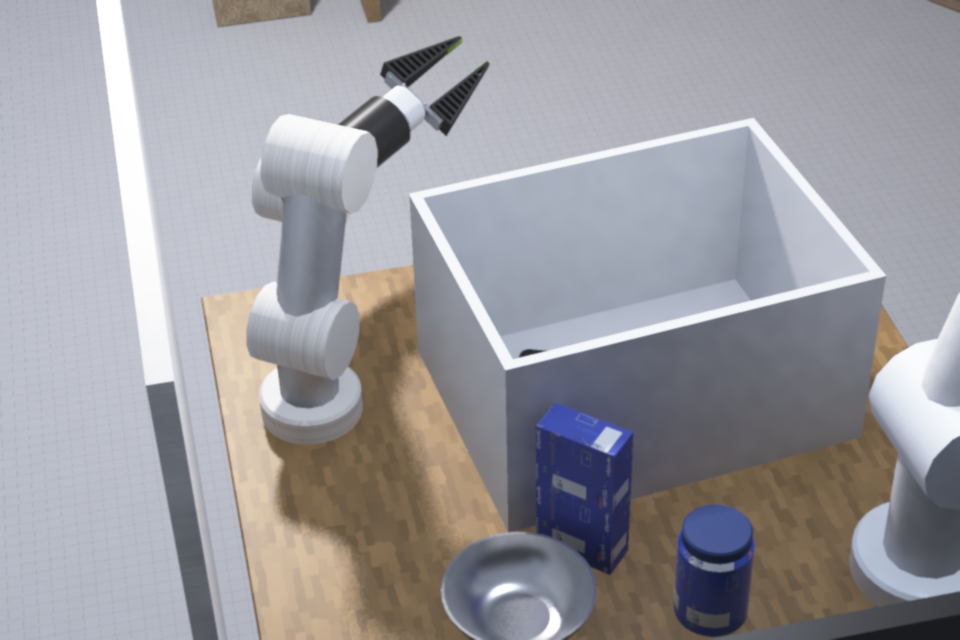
Q: Would you say the box at [584, 485] or the spot at [153, 476] is farther from the camera?
A: the spot at [153, 476]
Q: So which is further, the spot at [81, 240] or the bowl at [518, 588]?
A: the spot at [81, 240]
Q: Give me the depth of the jar at [714, 570]. Round it.
A: 1.7 m
Q: How far are the spot at [566, 334] and the spot at [494, 633] from each other? Round it.
A: 0.4 m
